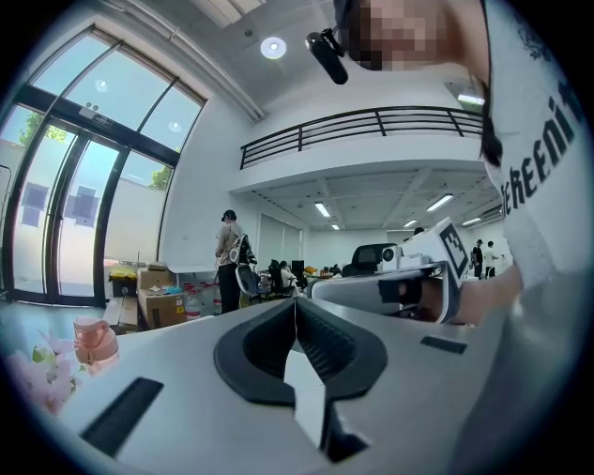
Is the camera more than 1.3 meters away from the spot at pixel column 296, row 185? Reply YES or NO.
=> YES
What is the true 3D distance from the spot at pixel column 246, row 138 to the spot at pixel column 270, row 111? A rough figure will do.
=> 1.0 meters
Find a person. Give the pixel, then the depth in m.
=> column 227, row 259, 1.8 meters
